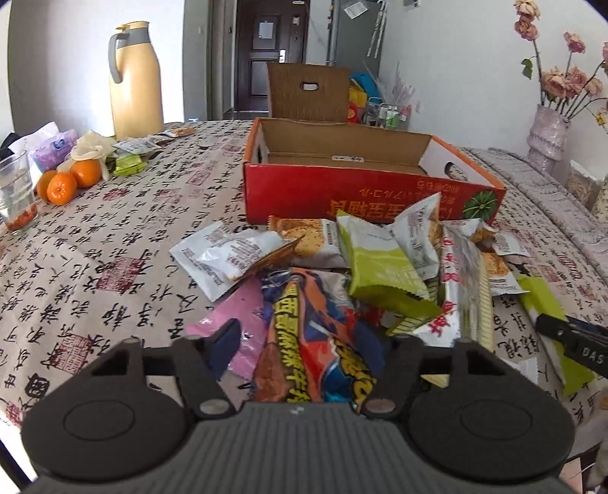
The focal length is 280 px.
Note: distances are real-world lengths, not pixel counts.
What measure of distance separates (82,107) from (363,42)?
310.4cm

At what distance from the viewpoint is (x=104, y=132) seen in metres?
2.340

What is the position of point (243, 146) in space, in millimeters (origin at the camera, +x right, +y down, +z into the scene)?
(-105, -203, 503)

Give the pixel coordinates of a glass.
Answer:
(15, 190)

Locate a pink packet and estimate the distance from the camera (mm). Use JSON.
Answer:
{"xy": [243, 304], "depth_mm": 185}

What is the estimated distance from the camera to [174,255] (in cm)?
24.4

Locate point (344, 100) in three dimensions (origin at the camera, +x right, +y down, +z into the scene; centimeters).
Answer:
(21.1, -70.6, 115.7)

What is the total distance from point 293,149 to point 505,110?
1.044 metres

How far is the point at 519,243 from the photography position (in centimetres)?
31.5

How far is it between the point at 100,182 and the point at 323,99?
1.051 metres

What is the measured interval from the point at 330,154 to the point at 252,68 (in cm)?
446.4

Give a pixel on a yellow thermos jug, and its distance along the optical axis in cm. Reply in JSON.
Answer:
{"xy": [135, 83], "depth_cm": 48.2}

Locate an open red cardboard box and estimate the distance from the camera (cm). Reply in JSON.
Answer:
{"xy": [361, 190], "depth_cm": 27.5}

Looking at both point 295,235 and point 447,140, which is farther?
point 447,140

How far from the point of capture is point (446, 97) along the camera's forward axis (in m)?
1.310

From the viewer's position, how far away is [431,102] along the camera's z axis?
1.504 meters

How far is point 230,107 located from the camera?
3943 mm

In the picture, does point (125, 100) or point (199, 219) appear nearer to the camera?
point (199, 219)

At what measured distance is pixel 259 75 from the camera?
153.81 inches

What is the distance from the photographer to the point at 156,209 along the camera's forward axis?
31.1 centimetres

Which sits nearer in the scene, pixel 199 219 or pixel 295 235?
pixel 295 235
